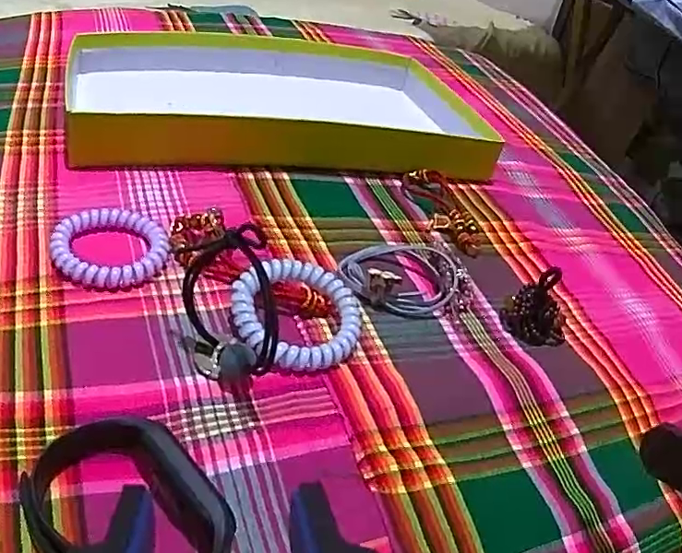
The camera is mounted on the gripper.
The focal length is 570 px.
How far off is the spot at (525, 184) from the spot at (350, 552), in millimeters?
approx. 374 millimeters
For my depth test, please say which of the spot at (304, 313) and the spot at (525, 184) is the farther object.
the spot at (525, 184)
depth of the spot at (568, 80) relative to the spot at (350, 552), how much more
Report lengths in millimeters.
approx. 1027 millimeters
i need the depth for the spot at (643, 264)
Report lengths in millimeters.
approx. 391 millimeters
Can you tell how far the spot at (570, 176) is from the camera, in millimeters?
approx. 462 millimeters
